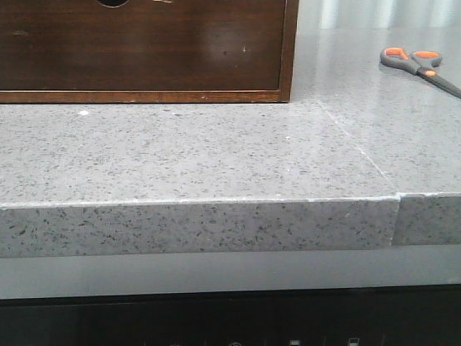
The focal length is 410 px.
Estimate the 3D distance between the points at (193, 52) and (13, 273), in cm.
24.5
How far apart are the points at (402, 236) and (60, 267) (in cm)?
23.7
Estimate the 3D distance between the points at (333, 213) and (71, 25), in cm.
29.0
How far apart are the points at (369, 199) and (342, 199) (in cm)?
1.7
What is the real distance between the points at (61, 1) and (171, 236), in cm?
25.0
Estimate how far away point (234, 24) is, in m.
0.39
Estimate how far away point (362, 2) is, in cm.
91.3
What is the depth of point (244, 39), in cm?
39.6
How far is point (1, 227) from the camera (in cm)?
26.0
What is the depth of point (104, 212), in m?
0.26
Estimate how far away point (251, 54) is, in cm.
40.1
